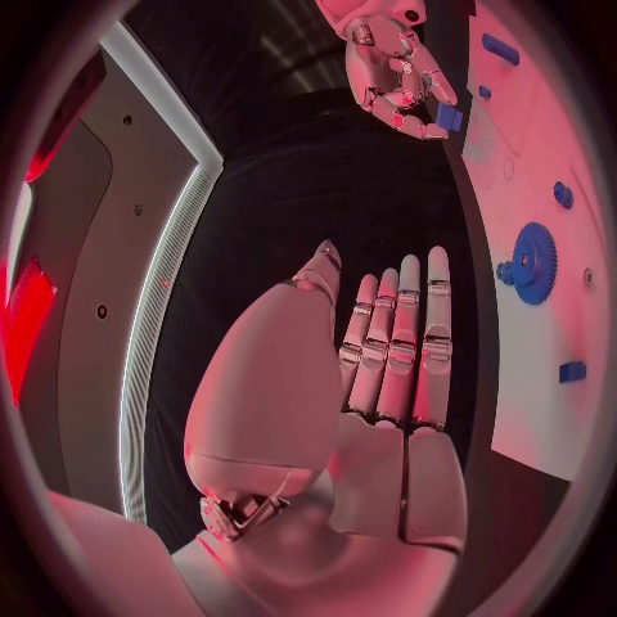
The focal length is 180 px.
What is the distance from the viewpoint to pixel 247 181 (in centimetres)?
104.1

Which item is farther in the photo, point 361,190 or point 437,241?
point 361,190

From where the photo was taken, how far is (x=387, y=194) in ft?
2.102

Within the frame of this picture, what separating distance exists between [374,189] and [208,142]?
4.966 feet

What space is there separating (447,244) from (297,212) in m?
0.647

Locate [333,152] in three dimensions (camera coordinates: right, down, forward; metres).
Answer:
(0.128, -0.708, 0.836)

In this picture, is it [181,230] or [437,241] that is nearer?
[437,241]

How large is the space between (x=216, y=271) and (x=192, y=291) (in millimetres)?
219

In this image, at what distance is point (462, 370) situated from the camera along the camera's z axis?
1.298 feet

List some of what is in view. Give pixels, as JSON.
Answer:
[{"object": "blue gear", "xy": [530, 262]}]

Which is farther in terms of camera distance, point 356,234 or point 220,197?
point 220,197

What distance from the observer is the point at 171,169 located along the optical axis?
0.940 meters

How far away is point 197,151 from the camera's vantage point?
3.555 ft

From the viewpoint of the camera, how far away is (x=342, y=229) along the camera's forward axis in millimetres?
666

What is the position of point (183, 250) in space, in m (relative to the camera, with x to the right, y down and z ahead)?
(-0.945, -0.349, 1.064)

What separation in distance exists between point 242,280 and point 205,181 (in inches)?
40.68

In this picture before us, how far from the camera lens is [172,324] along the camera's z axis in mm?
903

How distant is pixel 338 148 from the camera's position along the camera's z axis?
832 mm
